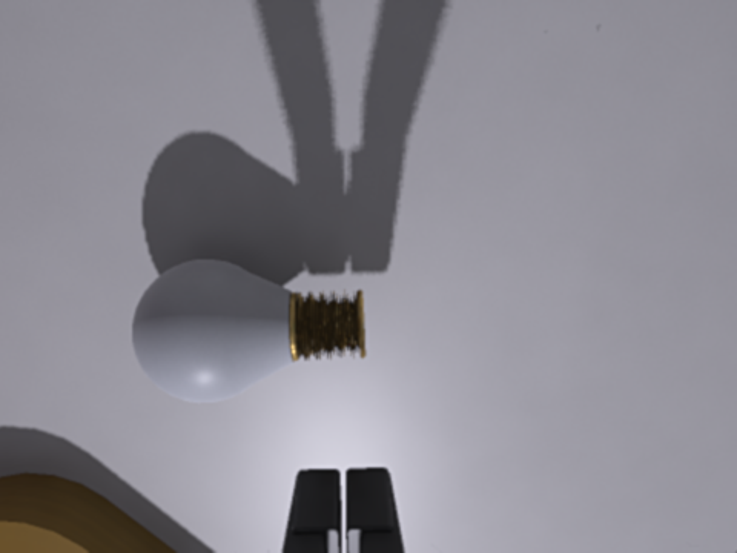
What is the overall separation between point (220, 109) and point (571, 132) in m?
0.08

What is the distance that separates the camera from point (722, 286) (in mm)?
155

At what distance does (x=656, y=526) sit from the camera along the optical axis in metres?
0.19

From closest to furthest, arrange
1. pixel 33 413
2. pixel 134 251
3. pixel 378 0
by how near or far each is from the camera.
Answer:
pixel 378 0, pixel 134 251, pixel 33 413

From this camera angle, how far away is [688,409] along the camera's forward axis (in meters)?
0.17

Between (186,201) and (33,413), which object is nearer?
(186,201)

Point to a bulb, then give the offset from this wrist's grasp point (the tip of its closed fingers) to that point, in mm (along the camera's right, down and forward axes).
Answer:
[234, 329], offset (-23, -36, -6)

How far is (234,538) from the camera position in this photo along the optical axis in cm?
18.8

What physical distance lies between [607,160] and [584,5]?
0.04 meters

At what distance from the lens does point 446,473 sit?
17.9 cm

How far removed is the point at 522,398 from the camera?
0.17 metres

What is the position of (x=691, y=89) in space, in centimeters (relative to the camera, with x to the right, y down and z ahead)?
(7.3, -4.2, 13.3)

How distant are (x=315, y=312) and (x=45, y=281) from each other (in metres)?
0.07

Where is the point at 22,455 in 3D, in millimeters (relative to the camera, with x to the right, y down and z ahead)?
(-105, 54, 170)

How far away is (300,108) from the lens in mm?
130

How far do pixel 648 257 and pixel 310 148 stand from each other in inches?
3.55

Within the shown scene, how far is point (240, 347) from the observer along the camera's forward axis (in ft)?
0.40
